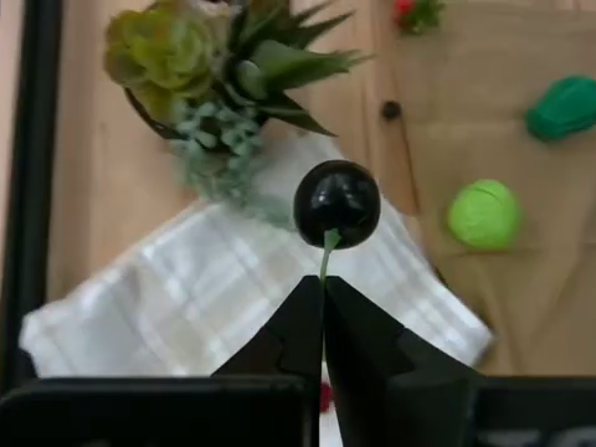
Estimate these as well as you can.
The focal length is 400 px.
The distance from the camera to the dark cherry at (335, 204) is 0.10 m.
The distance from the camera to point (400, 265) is 0.28 m.
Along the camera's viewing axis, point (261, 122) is 0.24 m out.
